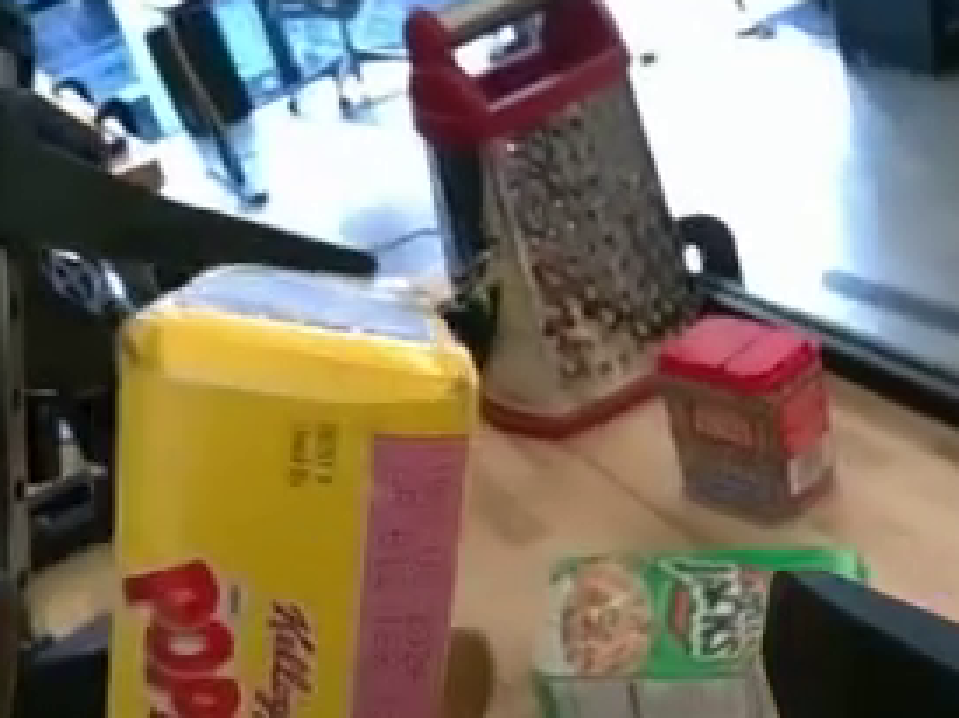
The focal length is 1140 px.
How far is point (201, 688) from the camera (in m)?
0.122
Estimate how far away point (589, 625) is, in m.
0.459
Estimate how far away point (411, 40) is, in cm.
61.9
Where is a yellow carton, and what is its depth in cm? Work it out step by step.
Position in the image: (299, 390)
Opposite edges: (120, 591), (448, 618)
Apparent span = sqrt((448 - 120)^2 + (618 - 591)^2) = 329 px
Real span: about 3.5 cm
Distance from the camera = focal length * real span / apparent span = 1140 * 3.5 / 329 = 12.1 cm
